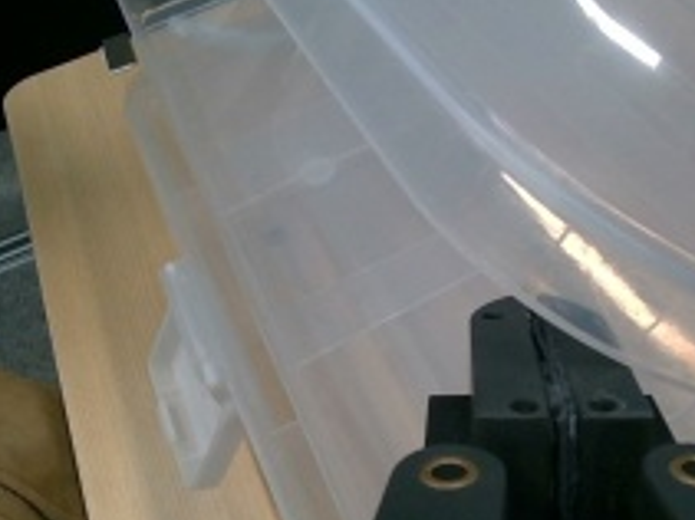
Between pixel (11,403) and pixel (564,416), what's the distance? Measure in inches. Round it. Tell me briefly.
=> Pixel (11,403) and pixel (564,416) are 14 in apart.
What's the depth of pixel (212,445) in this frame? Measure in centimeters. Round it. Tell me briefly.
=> In camera coordinates, pixel (212,445) has a depth of 25 cm.
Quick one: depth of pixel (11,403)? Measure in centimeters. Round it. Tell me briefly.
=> The distance from the camera to pixel (11,403) is 38 cm.
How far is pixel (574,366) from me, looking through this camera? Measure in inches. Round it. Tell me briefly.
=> Pixel (574,366) has a depth from the camera of 3 in.
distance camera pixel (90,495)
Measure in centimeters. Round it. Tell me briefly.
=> Relative to the camera, pixel (90,495) sits at a depth of 34 cm.
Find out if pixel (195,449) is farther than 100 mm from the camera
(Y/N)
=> Y
